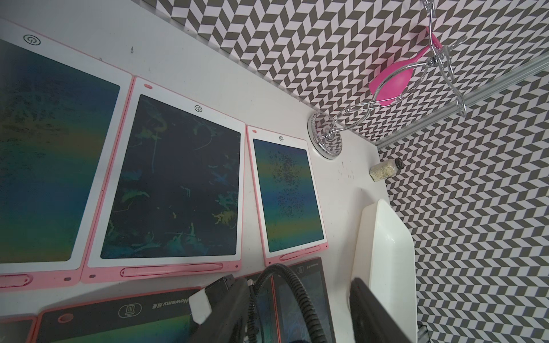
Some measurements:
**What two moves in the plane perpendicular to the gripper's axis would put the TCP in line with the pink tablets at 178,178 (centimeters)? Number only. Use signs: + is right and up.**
(-17.8, -5.0)

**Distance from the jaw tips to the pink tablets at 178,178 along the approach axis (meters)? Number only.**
0.220

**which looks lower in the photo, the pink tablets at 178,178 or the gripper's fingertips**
the gripper's fingertips

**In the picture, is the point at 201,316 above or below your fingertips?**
below

